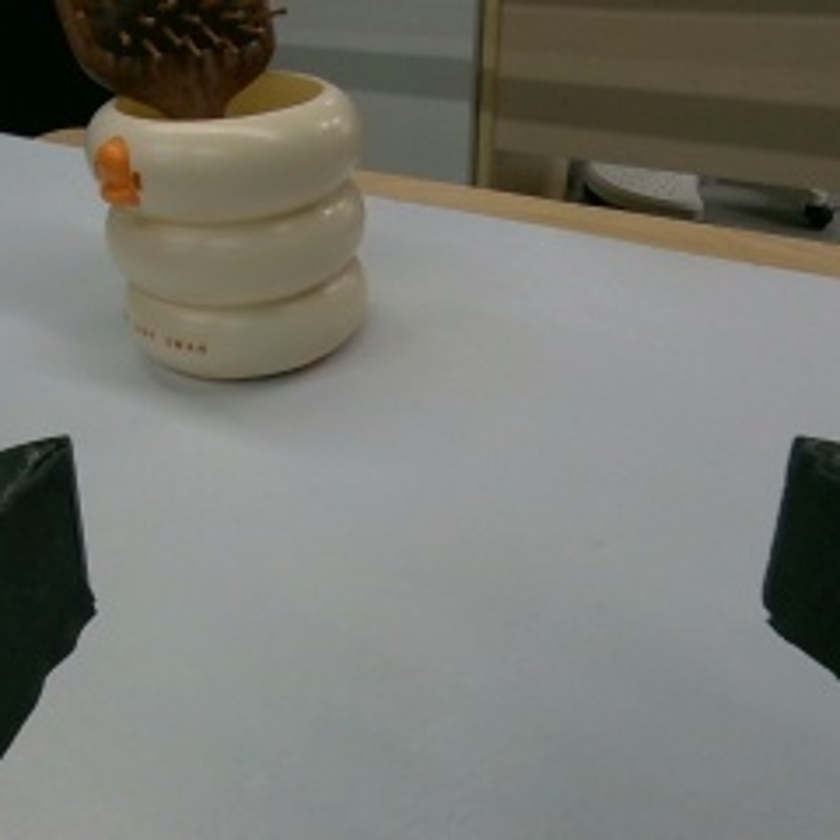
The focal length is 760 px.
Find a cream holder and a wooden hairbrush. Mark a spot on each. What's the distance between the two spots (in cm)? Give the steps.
Cream holder: at (236, 218), depth ≈ 26.4 cm
Wooden hairbrush: at (173, 54), depth ≈ 27.2 cm
Gap in the image plane ≈ 6.6 cm
Depth gap = 27.2 − 26.4 = 0.8 cm
Total distance = √(gap in the image plane² + depth gap²) = √(6.6² + 0.8²) = 6.6 cm
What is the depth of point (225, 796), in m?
0.169
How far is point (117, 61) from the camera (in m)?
0.272
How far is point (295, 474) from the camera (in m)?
0.260
